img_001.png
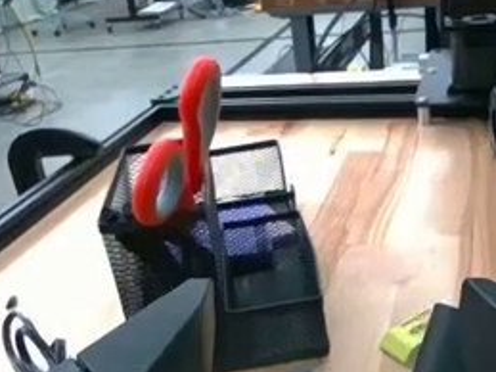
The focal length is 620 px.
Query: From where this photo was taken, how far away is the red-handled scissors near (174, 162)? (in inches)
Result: About 10.8 in.
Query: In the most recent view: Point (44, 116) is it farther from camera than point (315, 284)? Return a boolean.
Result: True
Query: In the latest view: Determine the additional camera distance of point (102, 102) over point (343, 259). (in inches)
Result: About 126.5 in.
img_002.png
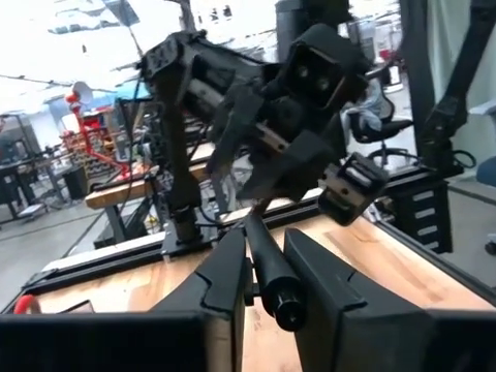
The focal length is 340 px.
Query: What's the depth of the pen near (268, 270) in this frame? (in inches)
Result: About 3.3 in.
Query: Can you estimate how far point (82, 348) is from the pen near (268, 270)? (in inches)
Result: About 2.2 in.
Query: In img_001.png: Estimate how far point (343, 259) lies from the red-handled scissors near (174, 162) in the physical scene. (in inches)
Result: About 7.4 in.
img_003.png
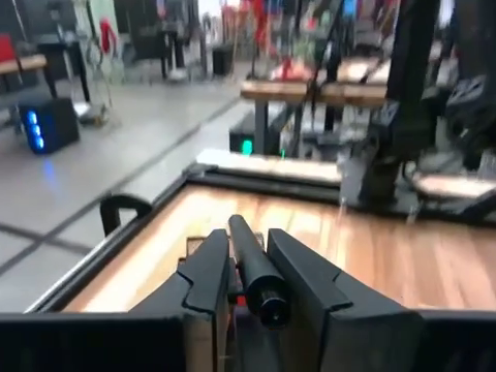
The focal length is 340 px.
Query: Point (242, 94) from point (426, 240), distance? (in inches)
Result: About 47.3 in.
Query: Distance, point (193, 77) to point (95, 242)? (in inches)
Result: About 162.1 in.
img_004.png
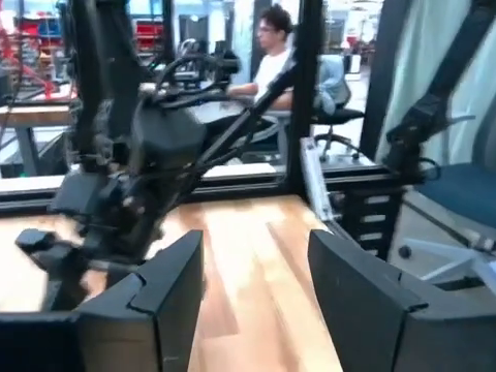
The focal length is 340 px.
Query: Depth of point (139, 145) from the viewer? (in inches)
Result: About 10.5 in.
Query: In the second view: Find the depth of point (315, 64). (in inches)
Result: About 9.9 in.
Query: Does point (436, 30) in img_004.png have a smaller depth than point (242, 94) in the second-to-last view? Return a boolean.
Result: False
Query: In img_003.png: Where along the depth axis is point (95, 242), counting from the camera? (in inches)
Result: About 73.4 in.
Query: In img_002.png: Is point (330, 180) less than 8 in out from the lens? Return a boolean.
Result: False
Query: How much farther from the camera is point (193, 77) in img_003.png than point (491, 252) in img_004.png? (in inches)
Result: 143.6 in.
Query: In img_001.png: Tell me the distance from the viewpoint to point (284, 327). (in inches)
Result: About 12.9 in.
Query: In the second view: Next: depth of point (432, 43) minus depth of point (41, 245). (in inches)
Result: About -38.2 in.
